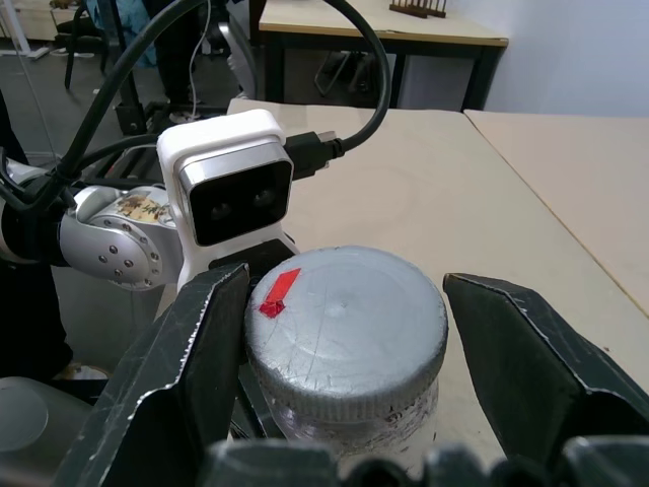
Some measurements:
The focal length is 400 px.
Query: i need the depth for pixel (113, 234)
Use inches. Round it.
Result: 9 in
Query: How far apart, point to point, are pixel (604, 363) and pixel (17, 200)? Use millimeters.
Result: 287 mm
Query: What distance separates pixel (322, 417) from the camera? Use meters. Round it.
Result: 0.08 m
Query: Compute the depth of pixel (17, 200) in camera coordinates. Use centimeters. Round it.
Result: 23 cm
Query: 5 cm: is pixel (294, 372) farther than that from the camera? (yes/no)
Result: yes
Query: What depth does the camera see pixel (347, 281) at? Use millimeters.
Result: 97 mm
